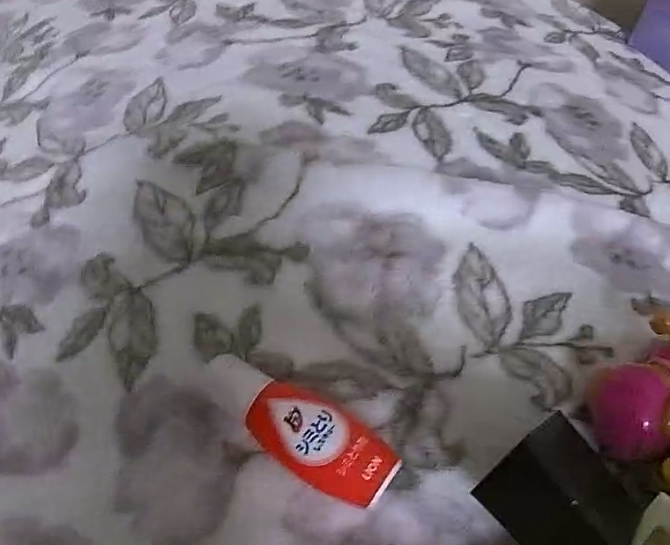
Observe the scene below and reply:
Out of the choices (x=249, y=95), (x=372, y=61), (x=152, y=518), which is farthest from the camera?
(x=372, y=61)

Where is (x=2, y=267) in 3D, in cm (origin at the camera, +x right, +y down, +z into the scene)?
(-15.6, -1.2, 22.5)

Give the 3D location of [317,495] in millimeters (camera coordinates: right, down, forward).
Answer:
(-6, 76, 175)

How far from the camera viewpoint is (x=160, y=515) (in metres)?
0.167

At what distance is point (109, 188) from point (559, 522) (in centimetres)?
24.0

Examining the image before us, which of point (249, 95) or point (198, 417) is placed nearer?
point (198, 417)

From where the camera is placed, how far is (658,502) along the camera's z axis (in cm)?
15.3

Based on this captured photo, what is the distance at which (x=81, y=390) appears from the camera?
0.629 ft

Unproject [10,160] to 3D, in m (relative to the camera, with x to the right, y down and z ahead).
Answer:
(-0.181, -0.076, 0.268)

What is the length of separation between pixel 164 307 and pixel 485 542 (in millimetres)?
154

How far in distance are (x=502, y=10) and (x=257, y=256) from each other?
30.7 cm

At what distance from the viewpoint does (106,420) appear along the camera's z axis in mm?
186

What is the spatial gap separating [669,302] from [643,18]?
28.3 cm

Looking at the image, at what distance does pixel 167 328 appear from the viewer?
0.683ft

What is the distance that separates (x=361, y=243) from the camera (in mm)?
235

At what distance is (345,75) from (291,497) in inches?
9.46

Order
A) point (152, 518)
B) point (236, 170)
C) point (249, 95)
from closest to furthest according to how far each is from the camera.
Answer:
point (152, 518) < point (236, 170) < point (249, 95)

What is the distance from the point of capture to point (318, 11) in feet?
1.176

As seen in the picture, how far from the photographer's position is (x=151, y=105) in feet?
0.948

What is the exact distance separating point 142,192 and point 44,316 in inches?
2.93

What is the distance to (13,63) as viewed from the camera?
1.080 ft

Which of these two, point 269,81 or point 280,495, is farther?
point 269,81

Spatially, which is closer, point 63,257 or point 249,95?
point 63,257
